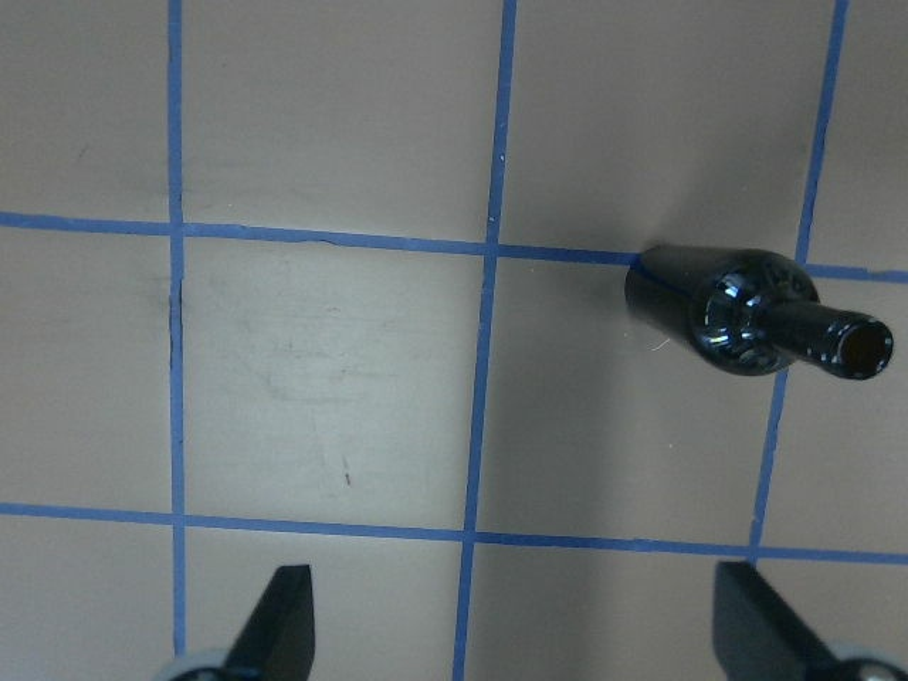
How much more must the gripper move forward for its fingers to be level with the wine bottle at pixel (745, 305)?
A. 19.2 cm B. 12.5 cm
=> A
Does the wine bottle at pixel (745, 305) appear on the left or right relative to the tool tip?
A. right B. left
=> A
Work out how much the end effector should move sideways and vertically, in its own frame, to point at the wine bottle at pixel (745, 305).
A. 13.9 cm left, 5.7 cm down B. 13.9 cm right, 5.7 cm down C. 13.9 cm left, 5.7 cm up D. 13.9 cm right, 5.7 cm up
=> D
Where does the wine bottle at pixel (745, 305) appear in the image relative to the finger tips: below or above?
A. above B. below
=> A
